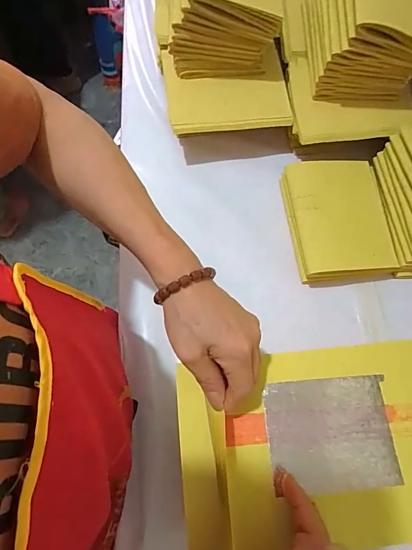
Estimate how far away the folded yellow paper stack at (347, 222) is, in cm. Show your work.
Opposite edges: (325, 161), (351, 278)
Actual span ≈ 15.3 cm
Span in pixels = √((351 − 325)² + (278 − 161)²) = 120 px
Focal length ≈ 360 px
Depth = focal length × actual span / span in pixels = 360 × 15.3 / 120 = 45.9 cm
